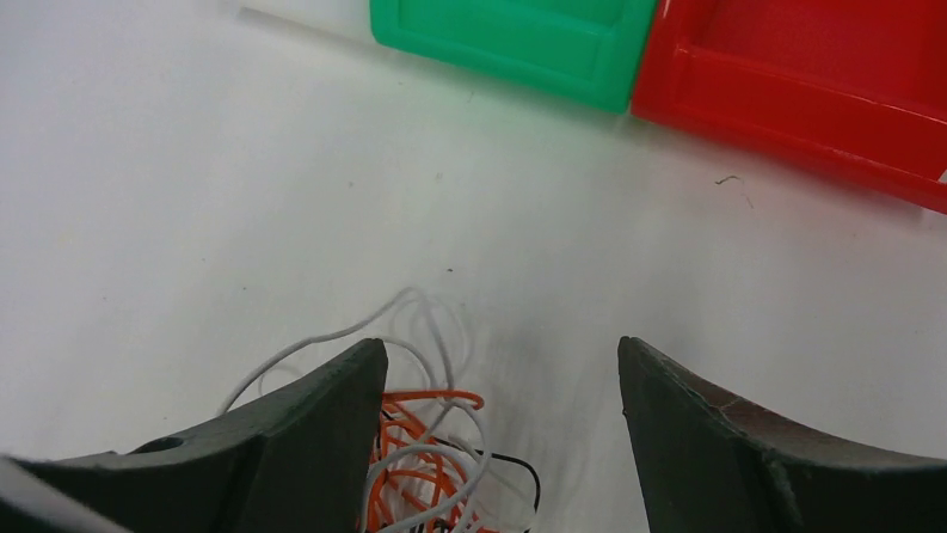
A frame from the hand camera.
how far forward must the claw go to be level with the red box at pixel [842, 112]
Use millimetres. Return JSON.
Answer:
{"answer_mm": 69}
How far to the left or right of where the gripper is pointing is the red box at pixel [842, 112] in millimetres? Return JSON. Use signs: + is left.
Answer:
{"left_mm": -112}
